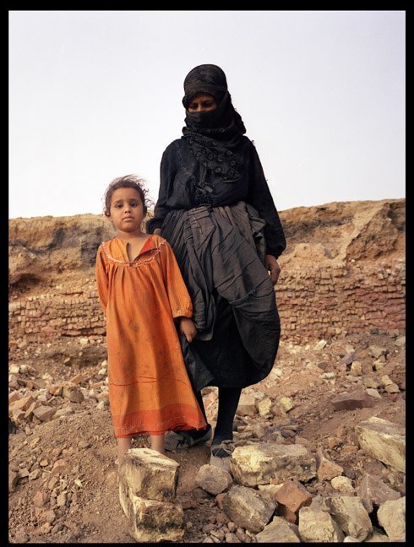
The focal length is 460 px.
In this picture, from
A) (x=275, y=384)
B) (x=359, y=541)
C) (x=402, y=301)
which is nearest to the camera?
(x=359, y=541)

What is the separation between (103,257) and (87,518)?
129 centimetres

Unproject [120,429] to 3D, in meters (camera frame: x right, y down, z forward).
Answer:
(-0.44, 0.79, 2.33)

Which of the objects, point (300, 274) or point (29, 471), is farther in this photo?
point (300, 274)

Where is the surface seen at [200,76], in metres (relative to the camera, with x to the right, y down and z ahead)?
(-0.04, -1.10, 2.56)

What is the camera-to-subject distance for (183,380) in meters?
2.42

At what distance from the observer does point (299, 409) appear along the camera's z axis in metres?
4.27

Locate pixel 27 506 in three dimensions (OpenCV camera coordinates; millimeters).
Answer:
(-975, 1265, 2498)

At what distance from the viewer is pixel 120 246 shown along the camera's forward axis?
2453mm

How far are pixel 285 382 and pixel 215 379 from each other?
133 inches

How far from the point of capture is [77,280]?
9062 mm

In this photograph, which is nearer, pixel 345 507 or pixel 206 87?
pixel 345 507

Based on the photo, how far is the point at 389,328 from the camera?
8211 millimetres

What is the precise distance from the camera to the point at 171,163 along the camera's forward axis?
2756 millimetres

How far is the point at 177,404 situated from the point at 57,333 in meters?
6.26

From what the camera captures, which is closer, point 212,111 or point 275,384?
point 212,111

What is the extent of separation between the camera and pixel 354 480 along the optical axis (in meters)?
2.44

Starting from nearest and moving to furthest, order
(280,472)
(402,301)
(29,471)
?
(280,472) < (29,471) < (402,301)

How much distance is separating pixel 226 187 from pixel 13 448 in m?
2.45

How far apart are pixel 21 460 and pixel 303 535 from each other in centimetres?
193

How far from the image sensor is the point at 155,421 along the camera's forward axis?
7.66 ft

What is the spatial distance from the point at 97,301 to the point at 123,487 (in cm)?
664

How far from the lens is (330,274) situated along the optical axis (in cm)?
845
